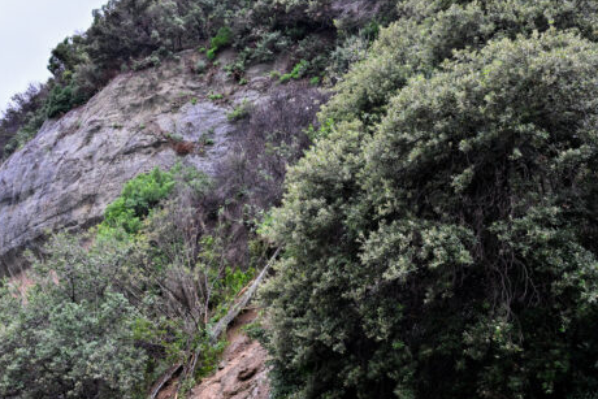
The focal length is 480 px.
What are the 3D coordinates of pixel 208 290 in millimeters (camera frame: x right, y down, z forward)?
(-2271, 2302, 11782)

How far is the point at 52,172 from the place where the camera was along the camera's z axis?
23.0 metres

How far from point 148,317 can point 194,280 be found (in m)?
1.40

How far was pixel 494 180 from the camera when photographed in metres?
5.72

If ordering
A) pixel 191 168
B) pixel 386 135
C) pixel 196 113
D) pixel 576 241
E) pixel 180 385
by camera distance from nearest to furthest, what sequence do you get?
pixel 576 241 → pixel 386 135 → pixel 180 385 → pixel 191 168 → pixel 196 113

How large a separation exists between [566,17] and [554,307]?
213 inches

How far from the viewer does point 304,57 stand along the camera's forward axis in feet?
70.0

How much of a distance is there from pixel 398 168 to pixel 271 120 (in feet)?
39.4

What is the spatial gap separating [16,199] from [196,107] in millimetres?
10176

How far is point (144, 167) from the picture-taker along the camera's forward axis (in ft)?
69.9

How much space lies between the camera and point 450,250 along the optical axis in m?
5.20

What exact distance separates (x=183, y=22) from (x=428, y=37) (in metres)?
20.6

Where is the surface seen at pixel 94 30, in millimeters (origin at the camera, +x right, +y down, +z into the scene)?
(-11826, -9670, 28199)

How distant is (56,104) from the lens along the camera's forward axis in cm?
2786

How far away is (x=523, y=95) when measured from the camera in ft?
17.9

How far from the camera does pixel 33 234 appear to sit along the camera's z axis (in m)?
21.5

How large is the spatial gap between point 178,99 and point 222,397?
17.6 metres

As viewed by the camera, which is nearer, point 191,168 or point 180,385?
point 180,385

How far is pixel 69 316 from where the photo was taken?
991cm

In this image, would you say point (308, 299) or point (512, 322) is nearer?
point (512, 322)

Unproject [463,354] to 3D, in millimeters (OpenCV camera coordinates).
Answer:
(1919, 1813, 5438)

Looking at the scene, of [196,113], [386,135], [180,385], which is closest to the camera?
[386,135]

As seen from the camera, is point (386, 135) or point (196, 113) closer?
point (386, 135)
